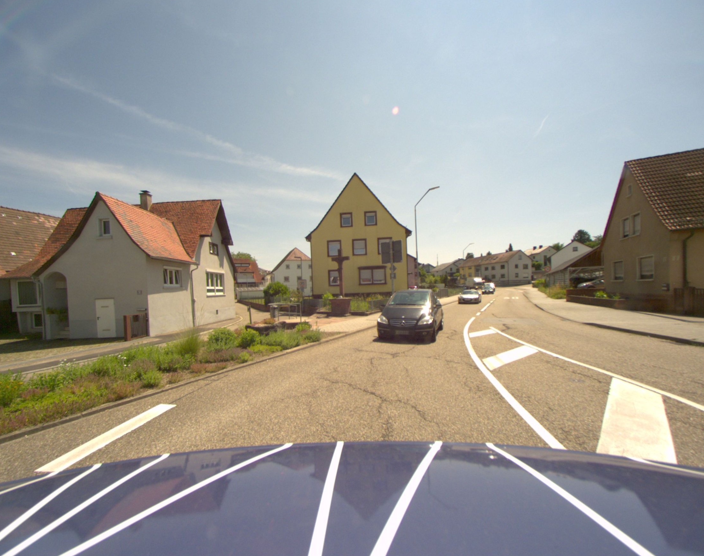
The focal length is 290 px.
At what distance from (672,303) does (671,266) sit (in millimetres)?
1863

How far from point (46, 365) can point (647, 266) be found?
29.2 meters

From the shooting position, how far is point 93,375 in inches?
182

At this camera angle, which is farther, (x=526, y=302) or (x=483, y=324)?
(x=526, y=302)

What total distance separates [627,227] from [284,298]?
29.7 m

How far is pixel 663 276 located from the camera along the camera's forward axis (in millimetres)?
16135

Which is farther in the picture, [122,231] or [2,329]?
[2,329]

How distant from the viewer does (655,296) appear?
1682cm

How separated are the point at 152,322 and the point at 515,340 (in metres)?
16.3

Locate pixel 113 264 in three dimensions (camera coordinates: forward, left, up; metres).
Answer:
(14.32, 12.17, 0.64)

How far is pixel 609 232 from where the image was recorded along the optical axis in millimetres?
22416

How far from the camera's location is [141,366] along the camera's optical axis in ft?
17.2

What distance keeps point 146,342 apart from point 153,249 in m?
5.10

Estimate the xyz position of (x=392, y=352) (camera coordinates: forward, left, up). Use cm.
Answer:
(797, -109, -207)

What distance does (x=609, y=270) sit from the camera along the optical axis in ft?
73.6

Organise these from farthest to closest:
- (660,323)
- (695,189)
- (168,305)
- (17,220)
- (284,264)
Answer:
(284,264) > (17,220) > (695,189) > (168,305) > (660,323)

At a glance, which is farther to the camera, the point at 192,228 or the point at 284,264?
the point at 284,264

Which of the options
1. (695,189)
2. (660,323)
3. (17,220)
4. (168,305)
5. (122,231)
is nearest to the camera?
(660,323)

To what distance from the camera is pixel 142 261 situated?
46.6 feet

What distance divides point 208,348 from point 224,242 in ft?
60.2

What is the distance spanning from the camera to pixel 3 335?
17143 millimetres

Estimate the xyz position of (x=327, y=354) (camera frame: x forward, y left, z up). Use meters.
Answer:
(7.72, 0.68, -2.07)

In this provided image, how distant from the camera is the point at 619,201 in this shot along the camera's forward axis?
2097 cm
